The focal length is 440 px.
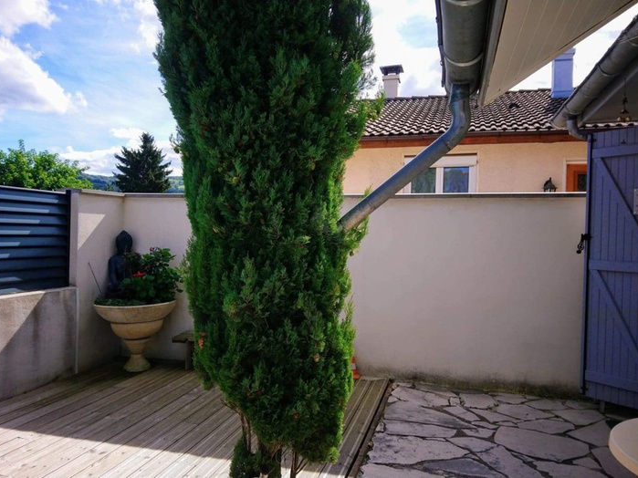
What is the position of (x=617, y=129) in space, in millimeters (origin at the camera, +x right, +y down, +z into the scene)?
(2744, -1004, 4114)

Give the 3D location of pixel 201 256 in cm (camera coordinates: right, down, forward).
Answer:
(-52, 8, 189)

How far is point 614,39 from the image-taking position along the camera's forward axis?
3.05 m

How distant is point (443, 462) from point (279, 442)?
1.83 meters

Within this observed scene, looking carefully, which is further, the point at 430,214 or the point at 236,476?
the point at 430,214

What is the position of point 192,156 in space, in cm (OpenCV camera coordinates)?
(-56, -37, 191)

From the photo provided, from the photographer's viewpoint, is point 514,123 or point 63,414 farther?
point 514,123

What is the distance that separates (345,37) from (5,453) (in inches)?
141

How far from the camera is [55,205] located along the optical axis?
4703mm

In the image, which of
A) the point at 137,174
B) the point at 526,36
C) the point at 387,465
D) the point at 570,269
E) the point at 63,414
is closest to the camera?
the point at 526,36

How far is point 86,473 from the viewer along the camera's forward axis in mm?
2840

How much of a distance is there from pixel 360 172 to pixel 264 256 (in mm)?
7021

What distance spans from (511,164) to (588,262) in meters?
4.15

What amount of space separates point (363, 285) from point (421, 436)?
1828 mm

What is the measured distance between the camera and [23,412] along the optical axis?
381cm

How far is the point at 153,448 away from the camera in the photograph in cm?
324

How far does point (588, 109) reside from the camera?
4463mm

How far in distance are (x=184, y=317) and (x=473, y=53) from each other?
4556mm

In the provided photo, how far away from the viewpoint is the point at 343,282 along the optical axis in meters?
1.98

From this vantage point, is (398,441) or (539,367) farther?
(539,367)

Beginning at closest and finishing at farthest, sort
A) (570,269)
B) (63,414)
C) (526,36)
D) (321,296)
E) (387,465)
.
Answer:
(321,296), (526,36), (387,465), (63,414), (570,269)

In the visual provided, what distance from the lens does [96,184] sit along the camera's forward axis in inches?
1132

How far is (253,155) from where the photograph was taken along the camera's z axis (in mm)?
1745
